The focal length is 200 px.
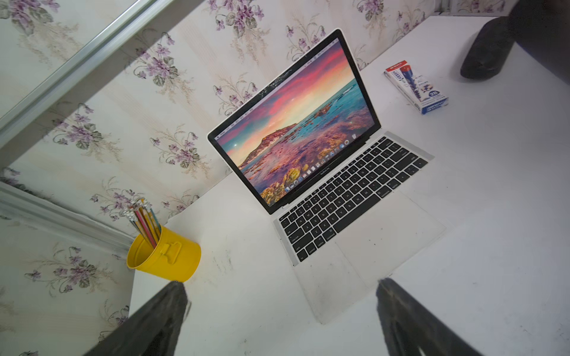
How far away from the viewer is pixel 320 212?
385 millimetres

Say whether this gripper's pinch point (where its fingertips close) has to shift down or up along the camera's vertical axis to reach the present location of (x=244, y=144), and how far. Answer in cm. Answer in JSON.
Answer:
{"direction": "up", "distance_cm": 10.4}

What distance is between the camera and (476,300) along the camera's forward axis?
0.234 meters

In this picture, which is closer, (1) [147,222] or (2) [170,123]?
(1) [147,222]

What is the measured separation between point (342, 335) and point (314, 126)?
320mm

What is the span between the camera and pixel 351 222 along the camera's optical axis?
13.64 inches

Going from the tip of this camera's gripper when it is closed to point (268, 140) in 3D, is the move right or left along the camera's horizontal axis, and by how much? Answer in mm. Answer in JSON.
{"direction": "left", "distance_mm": 26}

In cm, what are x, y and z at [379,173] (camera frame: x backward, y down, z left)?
(-37.2, -0.4, -18.2)

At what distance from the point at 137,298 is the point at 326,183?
1.755 ft

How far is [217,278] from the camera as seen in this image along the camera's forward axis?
0.423 metres

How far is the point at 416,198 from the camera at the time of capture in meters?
0.318

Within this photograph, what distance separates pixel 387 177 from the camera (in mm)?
359

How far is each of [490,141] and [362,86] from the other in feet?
0.726

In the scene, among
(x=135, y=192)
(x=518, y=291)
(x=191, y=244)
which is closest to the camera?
(x=518, y=291)

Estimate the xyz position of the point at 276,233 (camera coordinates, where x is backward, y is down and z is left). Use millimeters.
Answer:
(-413, 113, 11)

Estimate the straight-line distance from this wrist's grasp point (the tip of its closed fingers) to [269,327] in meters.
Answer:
0.291

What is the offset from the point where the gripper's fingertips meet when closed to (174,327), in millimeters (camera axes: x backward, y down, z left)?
(9, 11, 47)

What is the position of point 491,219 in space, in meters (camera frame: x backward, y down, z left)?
(-0.268, 0.056, -0.282)

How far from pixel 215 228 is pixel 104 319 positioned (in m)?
0.332

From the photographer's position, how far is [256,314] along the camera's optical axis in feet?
1.127

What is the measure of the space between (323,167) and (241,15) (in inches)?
14.83

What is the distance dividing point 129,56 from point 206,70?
0.154m

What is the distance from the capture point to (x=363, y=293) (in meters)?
0.284

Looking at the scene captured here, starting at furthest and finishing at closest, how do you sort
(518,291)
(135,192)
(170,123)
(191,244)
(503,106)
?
(135,192) → (170,123) → (191,244) → (503,106) → (518,291)

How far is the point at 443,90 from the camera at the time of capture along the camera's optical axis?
41.5cm

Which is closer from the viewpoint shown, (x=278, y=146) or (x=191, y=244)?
(x=278, y=146)

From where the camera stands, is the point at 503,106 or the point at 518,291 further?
the point at 503,106
